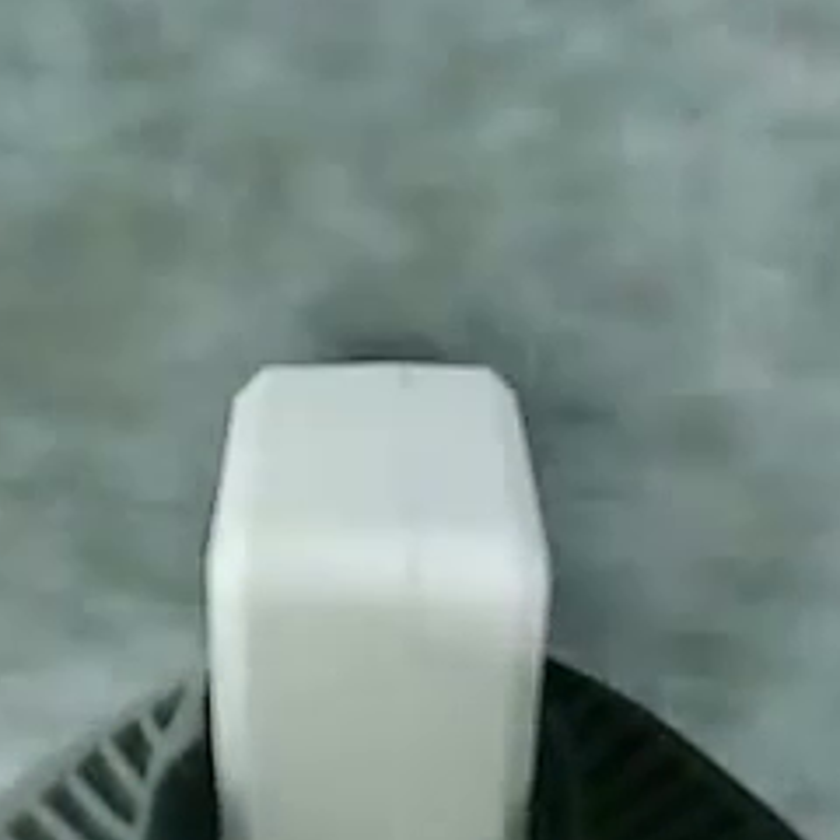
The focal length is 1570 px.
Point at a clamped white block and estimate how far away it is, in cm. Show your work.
Location: (369, 586)
Edge pixels: (211, 729), (537, 729)
Span in pixels = 537 − 211 = 326 px
True span ≈ 2.2 cm
Depth = focal length × true span ÷ span in pixels = 1570 × 2.2 ÷ 326 = 10.6 cm
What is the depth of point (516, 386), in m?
0.12
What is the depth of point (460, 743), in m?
0.11
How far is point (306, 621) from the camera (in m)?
0.10
